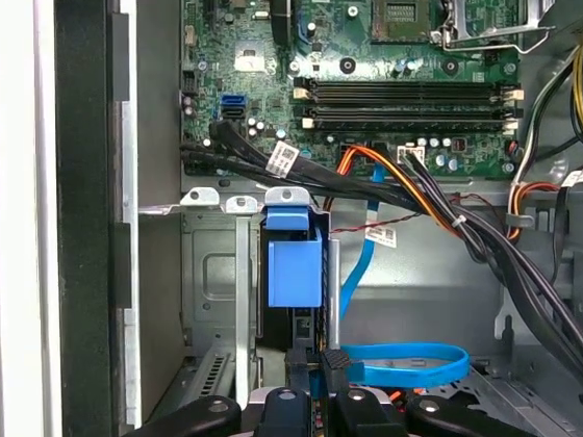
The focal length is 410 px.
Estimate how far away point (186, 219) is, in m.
0.32
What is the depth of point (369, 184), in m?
0.25
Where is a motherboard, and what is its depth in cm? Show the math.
Pixel: (312, 50)
Edge pixels: (182, 66), (517, 66)
Span in pixels = 517 - 182 = 335 px
Actual span ≈ 24.6 cm
Depth = focal length × actual span / span in pixels = 410 × 24.6 / 335 = 30.1 cm
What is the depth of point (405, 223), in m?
0.32
